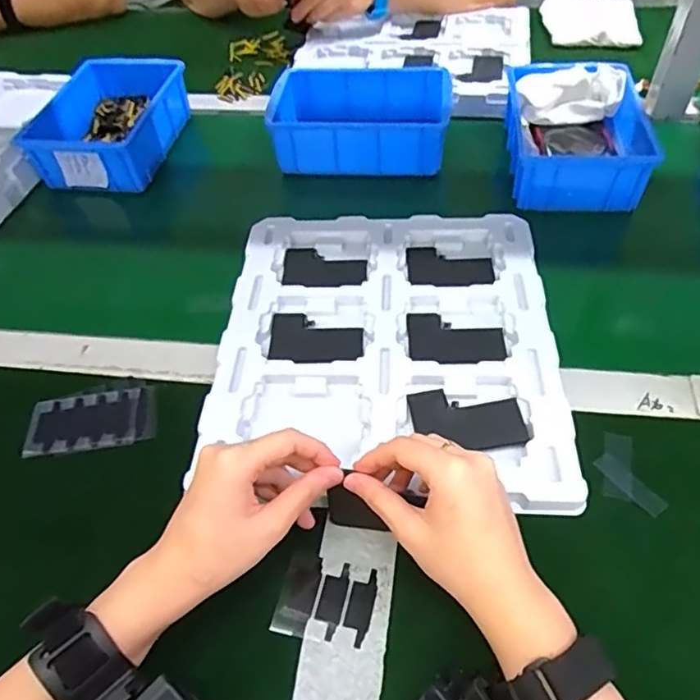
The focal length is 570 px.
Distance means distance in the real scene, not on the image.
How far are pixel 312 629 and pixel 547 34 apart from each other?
0.864 metres

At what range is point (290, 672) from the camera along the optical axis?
0.322 meters

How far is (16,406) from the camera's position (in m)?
0.479

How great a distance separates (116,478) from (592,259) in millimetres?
529

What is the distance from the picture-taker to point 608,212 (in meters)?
0.581

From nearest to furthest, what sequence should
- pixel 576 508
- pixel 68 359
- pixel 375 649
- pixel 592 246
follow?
pixel 375 649 < pixel 576 508 < pixel 68 359 < pixel 592 246

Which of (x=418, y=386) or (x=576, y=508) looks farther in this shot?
(x=418, y=386)

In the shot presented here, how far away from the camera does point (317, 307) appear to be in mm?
509

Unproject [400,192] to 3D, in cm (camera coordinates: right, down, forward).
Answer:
(6.3, -19.0, 70.7)

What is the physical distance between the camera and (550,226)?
0.604 metres

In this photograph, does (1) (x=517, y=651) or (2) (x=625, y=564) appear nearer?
(1) (x=517, y=651)

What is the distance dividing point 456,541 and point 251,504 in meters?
0.118

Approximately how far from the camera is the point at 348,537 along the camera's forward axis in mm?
374

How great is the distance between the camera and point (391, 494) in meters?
0.324

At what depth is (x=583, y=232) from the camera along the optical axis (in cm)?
60.5

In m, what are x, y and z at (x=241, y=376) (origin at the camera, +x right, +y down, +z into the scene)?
(-0.086, 0.022, 0.451)

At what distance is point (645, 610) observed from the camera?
33.0cm

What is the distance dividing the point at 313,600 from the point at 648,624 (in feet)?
0.670

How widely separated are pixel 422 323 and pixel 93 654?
33.4cm

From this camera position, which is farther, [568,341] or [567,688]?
[568,341]

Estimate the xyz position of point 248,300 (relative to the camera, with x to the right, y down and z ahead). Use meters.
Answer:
(-0.090, -0.042, 0.512)

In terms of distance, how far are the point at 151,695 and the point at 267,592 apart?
90 millimetres

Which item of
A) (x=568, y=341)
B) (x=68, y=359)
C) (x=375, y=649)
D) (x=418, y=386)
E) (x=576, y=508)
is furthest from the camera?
(x=568, y=341)
